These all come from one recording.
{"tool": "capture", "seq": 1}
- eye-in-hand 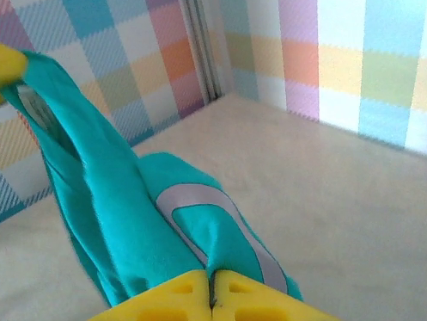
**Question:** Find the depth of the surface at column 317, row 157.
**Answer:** 0.622 m

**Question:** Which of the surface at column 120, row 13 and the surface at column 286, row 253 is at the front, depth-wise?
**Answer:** the surface at column 286, row 253

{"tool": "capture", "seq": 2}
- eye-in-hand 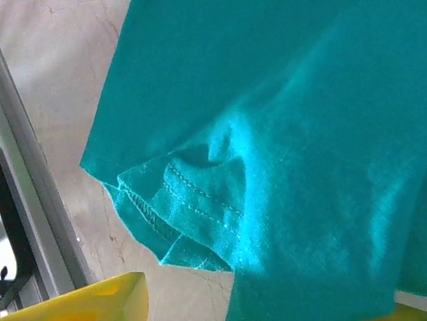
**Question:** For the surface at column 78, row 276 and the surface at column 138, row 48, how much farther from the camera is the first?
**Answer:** 0.027 m

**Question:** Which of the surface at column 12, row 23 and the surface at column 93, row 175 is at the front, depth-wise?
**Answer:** the surface at column 93, row 175

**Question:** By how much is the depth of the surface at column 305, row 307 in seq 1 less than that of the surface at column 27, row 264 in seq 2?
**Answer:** 0.123 m

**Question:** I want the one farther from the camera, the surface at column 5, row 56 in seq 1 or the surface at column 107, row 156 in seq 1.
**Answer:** the surface at column 5, row 56 in seq 1

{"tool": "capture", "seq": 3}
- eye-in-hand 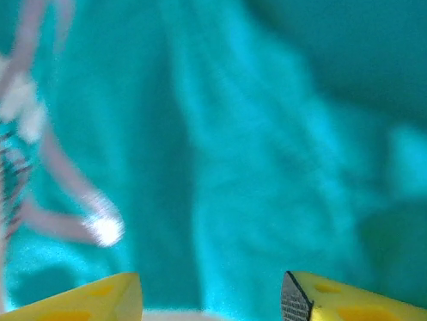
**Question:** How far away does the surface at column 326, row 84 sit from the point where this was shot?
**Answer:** 0.107 m

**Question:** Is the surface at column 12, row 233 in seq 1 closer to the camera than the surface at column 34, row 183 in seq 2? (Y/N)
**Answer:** N

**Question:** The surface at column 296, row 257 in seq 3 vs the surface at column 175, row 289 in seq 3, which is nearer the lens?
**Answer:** the surface at column 296, row 257 in seq 3

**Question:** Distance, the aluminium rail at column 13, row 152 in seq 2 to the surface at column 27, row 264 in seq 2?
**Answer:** 0.070 m

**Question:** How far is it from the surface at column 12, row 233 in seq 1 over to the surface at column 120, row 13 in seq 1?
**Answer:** 0.498 m

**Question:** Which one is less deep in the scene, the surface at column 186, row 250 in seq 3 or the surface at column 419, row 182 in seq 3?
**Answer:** the surface at column 419, row 182 in seq 3

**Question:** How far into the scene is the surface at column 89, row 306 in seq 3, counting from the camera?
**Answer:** 0.071 m

